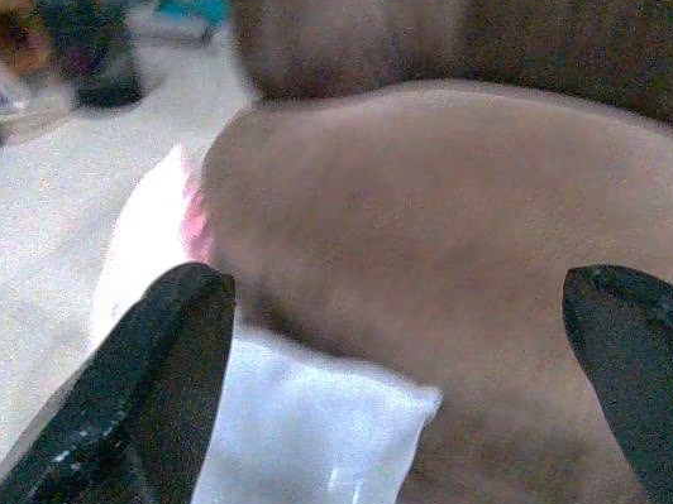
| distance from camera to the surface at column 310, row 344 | 17.1 inches |
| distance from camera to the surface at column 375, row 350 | 15.7 inches |
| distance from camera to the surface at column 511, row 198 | 18.0 inches |
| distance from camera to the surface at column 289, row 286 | 17.6 inches |
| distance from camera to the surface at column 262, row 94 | 26.5 inches |
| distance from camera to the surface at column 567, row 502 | 15.7 inches |
